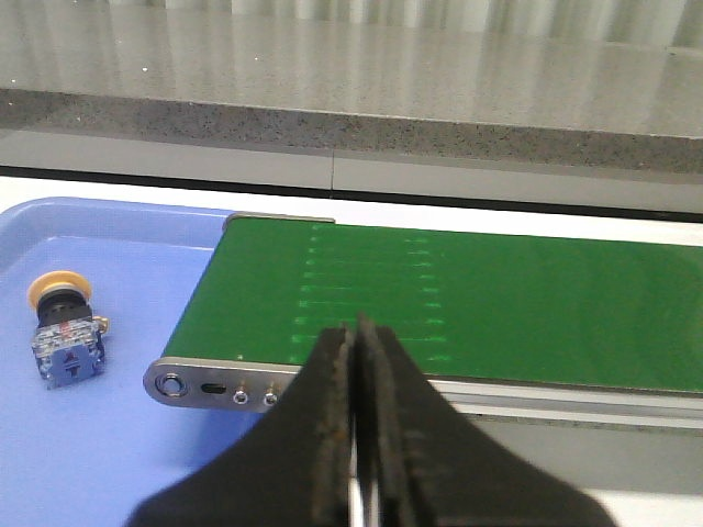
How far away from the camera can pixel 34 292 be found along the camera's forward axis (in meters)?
0.36

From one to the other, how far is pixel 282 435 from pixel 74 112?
57.1 cm

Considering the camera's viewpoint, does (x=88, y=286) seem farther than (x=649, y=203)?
No

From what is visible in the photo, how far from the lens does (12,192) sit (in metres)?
0.55

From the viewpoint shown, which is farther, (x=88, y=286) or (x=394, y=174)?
(x=394, y=174)

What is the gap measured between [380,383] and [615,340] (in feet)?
0.80

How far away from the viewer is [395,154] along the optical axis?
0.56m

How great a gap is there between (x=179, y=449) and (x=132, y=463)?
25mm

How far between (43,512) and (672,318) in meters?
0.35

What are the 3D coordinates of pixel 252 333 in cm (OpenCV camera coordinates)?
(-5.3, 4.9, 28.3)

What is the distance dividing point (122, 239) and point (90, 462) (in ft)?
0.76

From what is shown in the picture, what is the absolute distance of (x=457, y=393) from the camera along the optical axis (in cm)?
26.4

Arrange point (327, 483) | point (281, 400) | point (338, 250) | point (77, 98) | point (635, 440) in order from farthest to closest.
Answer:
point (77, 98) > point (338, 250) > point (635, 440) > point (281, 400) > point (327, 483)

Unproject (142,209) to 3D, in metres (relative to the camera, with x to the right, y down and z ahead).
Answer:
(-0.183, -0.026, 0.472)

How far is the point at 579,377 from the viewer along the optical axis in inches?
10.55

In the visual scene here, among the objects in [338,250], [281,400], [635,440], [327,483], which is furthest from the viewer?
[338,250]

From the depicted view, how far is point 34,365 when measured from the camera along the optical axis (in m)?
0.35

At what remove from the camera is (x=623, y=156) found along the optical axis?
55.1 cm

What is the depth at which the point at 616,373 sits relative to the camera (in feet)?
0.89

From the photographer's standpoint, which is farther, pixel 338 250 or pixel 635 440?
pixel 338 250

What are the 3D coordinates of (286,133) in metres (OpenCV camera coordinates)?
(-0.068, -0.109, 0.553)

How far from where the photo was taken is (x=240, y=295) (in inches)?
12.25

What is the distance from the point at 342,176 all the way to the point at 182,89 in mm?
192
